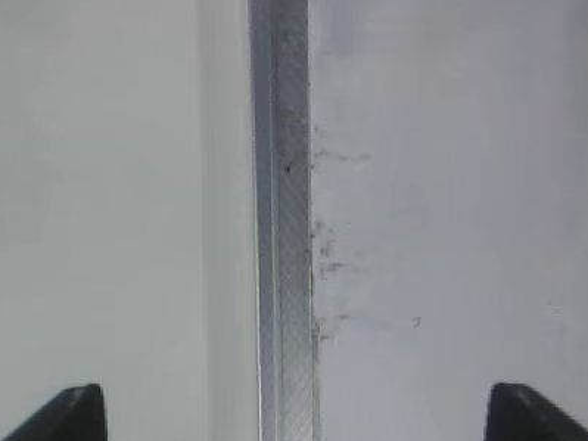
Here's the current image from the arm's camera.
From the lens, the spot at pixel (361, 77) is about 220 mm away.
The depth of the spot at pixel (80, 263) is 227 mm.
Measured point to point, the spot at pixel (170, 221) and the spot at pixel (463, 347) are 100 mm apart.
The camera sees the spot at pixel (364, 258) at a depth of 225 mm.
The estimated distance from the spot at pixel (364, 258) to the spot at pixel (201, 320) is 55 mm.
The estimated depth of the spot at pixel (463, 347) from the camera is 228 mm.
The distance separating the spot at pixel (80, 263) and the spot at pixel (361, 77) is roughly 105 mm.
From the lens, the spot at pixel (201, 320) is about 229 mm away.
